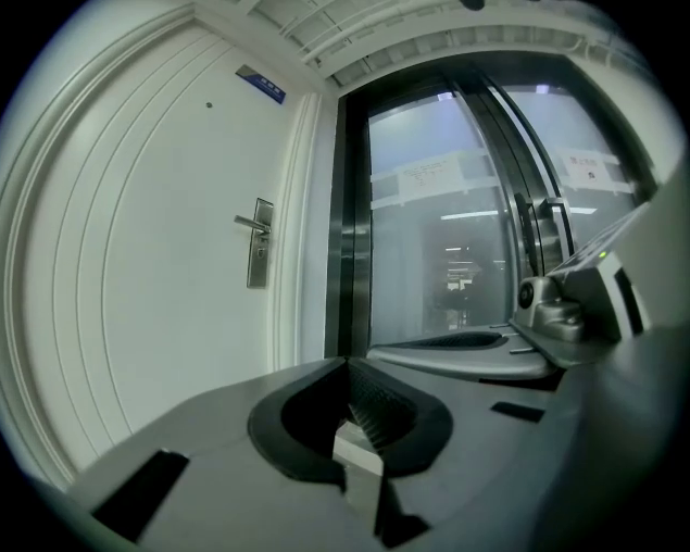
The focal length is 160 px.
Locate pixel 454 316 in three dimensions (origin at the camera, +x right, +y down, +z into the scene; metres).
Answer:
(0.456, 0.169, 0.597)

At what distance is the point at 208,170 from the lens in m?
0.371

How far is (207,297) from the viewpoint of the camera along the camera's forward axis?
0.390 meters

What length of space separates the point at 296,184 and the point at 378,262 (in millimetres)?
526

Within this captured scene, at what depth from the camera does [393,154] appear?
809 millimetres

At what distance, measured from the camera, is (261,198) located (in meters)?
0.543

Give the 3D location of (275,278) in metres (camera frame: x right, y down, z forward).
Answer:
(-0.251, 0.010, 0.565)

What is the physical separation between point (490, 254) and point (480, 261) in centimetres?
5.1

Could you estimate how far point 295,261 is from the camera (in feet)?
2.034

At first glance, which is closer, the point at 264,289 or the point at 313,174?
the point at 264,289

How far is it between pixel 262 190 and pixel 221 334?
52.3 centimetres

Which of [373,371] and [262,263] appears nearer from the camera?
[373,371]

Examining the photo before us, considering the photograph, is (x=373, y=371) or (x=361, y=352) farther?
(x=361, y=352)

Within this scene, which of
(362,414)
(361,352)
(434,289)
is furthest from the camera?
(361,352)

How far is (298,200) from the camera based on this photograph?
638mm

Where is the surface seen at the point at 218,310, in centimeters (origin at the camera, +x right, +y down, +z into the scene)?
(-38.0, 10.3, 41.8)

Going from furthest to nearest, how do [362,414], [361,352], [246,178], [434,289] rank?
1. [361,352]
2. [434,289]
3. [246,178]
4. [362,414]

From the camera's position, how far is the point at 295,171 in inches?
24.75

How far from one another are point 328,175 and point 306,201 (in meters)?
0.304

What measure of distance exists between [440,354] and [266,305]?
59.7 cm

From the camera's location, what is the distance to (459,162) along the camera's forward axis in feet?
2.014

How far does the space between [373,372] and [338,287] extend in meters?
0.691

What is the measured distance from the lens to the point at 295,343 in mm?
602
